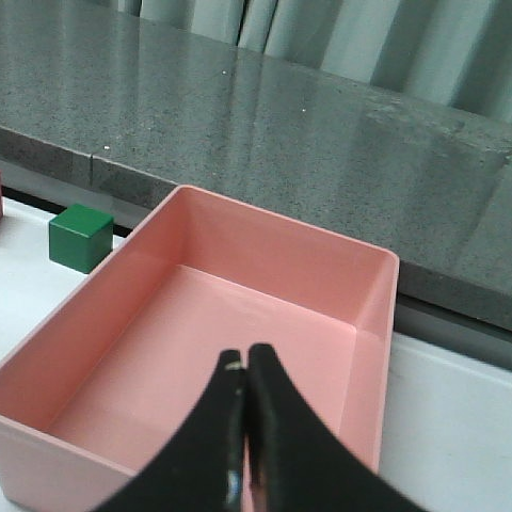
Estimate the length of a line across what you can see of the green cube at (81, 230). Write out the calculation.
Actual size ≈ 6.7 cm
Endpoints: (70, 266), (89, 208)
Apparent size = √((89 - 70)² + (266 - 208)²) = 61 px
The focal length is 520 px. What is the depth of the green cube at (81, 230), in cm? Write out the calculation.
Depth = focal length · actual size / apparent size = 520 · 6.7 / 61 = 57.1 cm
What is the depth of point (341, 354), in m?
0.534
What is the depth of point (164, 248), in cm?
54.2
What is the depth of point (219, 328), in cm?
52.7
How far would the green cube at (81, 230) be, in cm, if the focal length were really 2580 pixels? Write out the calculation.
Depth = focal length · actual size / apparent size = 2580 · 6.7 / 61 = 283.4 cm
